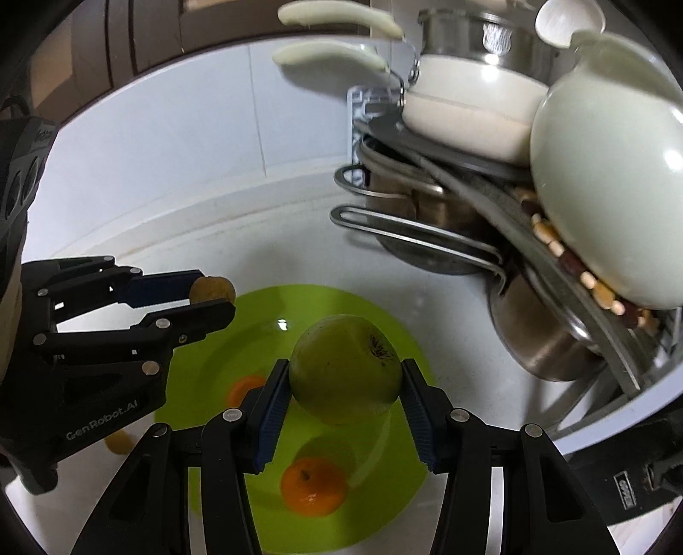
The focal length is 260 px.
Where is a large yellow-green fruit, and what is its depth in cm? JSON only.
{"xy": [345, 369], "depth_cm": 9.0}
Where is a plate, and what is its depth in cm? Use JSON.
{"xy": [375, 451], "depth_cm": 15.7}
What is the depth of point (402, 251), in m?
0.274
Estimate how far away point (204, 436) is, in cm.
6.1
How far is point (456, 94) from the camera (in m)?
0.153
